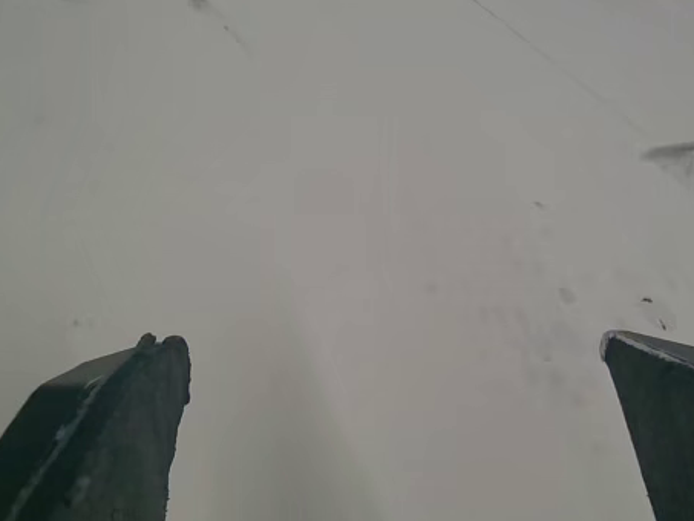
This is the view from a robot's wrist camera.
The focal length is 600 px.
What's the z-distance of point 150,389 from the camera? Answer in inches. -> 3.3 in
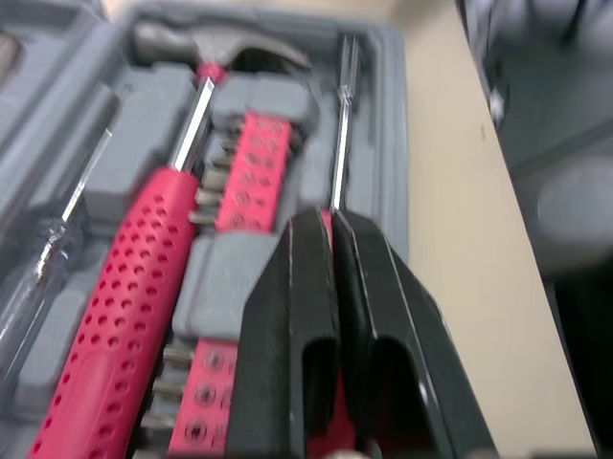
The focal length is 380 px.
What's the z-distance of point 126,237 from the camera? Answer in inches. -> 4.2 in
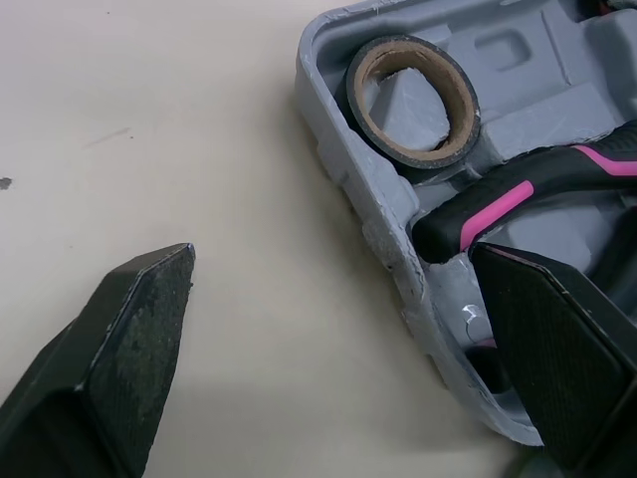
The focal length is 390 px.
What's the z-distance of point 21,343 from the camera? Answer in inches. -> 3.6 in
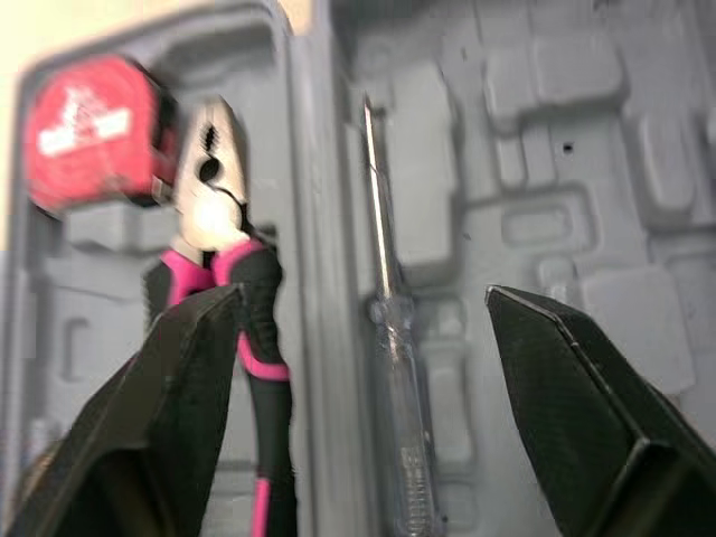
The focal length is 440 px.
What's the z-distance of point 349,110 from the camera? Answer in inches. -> 5.4 in
